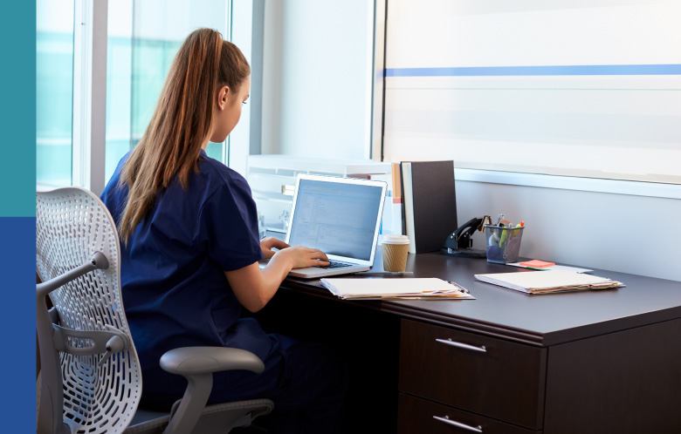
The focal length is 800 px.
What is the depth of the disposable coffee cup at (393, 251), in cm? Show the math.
Opposite edges: (395, 234), (395, 272)
Physical size across the view: about 9.4 cm
Size in the image = 272 - 234 = 38 px
Distance from the camera = focal length * physical size / size in the image = 800 * 9.4 / 38 = 197.9 cm
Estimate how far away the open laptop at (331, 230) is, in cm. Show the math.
Opposite edges: (336, 177), (336, 275)
Physical size across the view: about 26.0 cm
Size in the image = 275 - 177 = 98 px
Distance from the camera = focal length * physical size / size in the image = 800 * 26.0 / 98 = 212.2 cm
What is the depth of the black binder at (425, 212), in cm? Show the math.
Opposite edges: (426, 161), (433, 251)
Physical size across the view: about 26.5 cm
Size in the image = sqrt((433 - 426)^2 + (251 - 161)^2) = 90 px
Distance from the camera = focal length * physical size / size in the image = 800 * 26.5 / 90 = 235.6 cm
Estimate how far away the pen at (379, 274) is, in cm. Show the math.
Opposite edges: (352, 273), (413, 275)
Physical size across the view: about 15.1 cm
Size in the image = sqrt((413 - 352)^2 + (275 - 273)^2) = 61 px
Distance from the camera = focal length * physical size / size in the image = 800 * 15.1 / 61 = 198.0 cm
